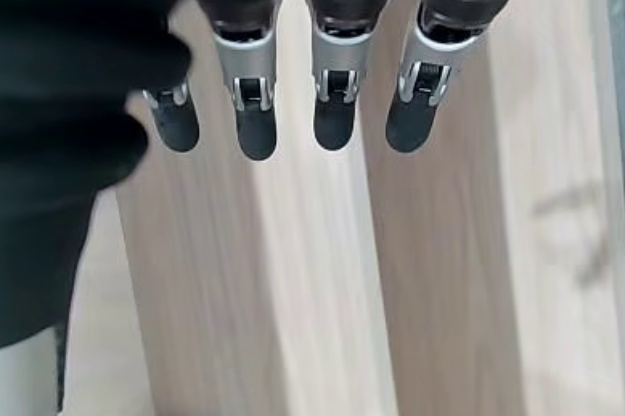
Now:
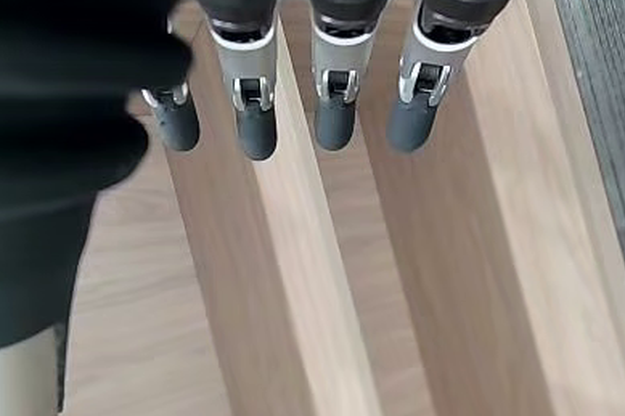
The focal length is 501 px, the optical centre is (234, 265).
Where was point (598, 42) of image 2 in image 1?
out of view
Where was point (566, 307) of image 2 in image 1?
[561, 284]
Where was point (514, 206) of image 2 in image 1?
[518, 160]
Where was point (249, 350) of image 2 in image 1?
[191, 306]
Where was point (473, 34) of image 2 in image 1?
on the gripper
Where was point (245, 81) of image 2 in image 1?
on the gripper
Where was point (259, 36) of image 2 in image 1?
on the gripper
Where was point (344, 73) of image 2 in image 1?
on the gripper
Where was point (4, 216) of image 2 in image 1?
on the gripper
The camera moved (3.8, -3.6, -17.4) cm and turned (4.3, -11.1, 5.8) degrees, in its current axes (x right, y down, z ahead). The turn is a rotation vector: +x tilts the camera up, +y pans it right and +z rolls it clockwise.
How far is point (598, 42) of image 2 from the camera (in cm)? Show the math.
In image 1: out of view, so can't triangulate
Depth by eye ≈ 62.9 cm
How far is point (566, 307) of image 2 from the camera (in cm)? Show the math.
In image 1: (561, 284)
Lens distortion: small
Without the rotation = (561, 284) rotated by (-4.3, 11.1, -5.8) degrees = (726, 284)
Shift in x = 726 - 566 = 160 px
Pixels from centre = 726 - 234 = 492 px
Depth = (focal length × move right - pixels from centre × move ahead) / shift = (501 × 3.8 - 492 × (-17.4)) / 160 = (1903.8 - (-8560.8)) / 160 = 10464.6 / 160 = 65.4 cm
